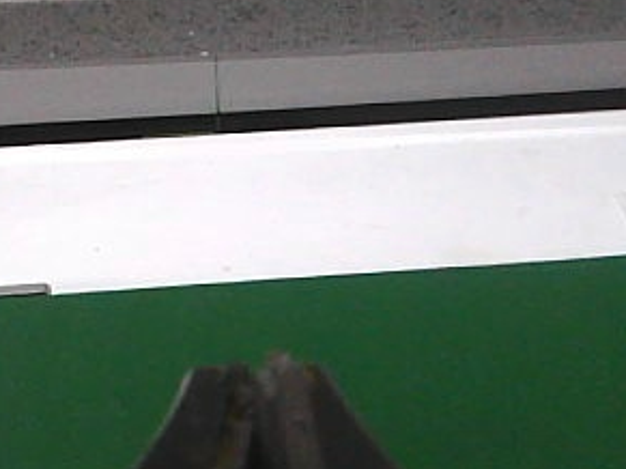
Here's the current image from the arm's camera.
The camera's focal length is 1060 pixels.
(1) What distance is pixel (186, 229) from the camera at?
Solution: Close to 558mm.
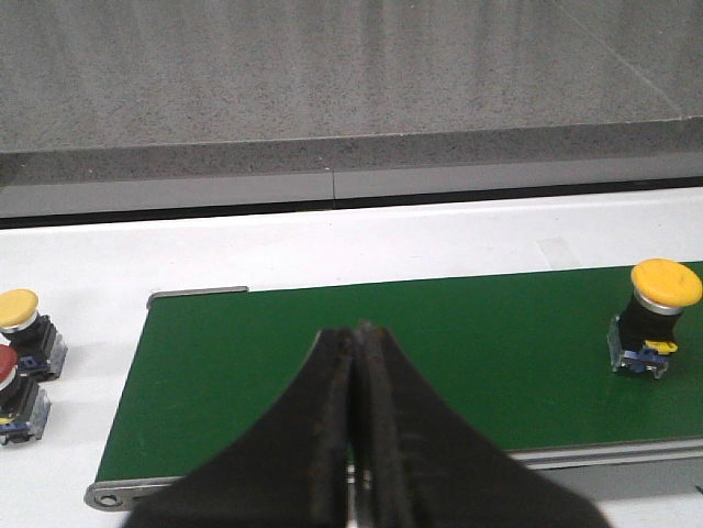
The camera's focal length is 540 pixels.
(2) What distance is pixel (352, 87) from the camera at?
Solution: Close to 655mm.
